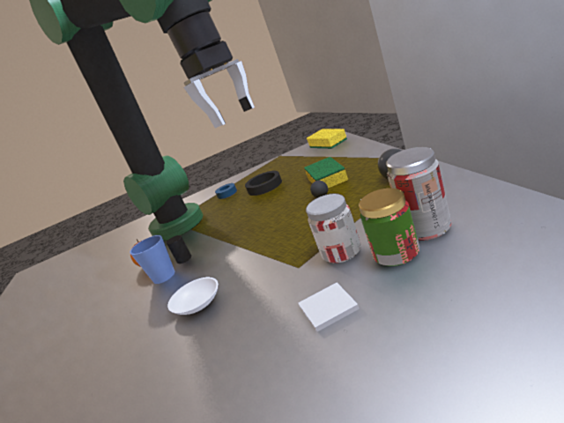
distance camera the jar @ [421, 189]
Measure in millimetres.
602 mm
Need depth of the sponge @ [326, 172] from the camera. Measure in millimetres.
962 mm
How far off is the point at [183, 279] from whoever took this picture, in millimetres?
816 mm
